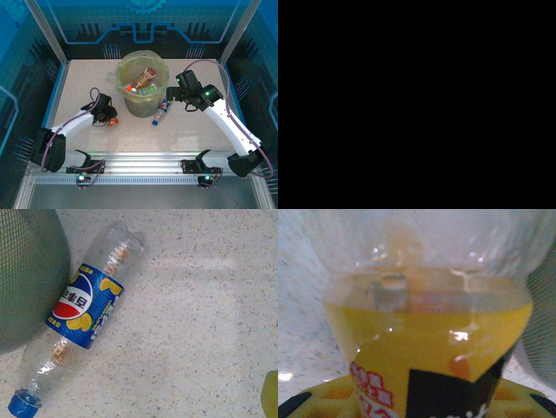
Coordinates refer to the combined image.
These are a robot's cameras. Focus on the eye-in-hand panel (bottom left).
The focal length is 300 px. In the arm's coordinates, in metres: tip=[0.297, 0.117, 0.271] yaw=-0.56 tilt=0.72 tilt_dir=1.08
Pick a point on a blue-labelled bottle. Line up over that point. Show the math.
Blue-labelled bottle: pixel (84, 308)
Where the gripper would land: (129, 365)
Gap right in the picture ~ -0.043 m
Gap up in the picture ~ 0.058 m
Picture right, in the arm's axes = (cos(yaw), sin(yaw)) = (cos(-0.56), sin(-0.56)) = (0.847, -0.531)
Picture up, in the arm's axes = (-sin(yaw), cos(yaw)) = (0.531, 0.847)
Move = gap right * picture right + gap up * picture up = -0.043 * (0.847, -0.531) + 0.058 * (0.531, 0.847) = (-0.006, 0.072) m
New position = tip + move = (0.297, 0.117) + (-0.006, 0.072) = (0.291, 0.189) m
Length of the move = sqrt((-0.006)**2 + 0.072**2) = 0.072 m
Lined up to begin with (within 0.02 m)? 0.072 >= 0.02, so no
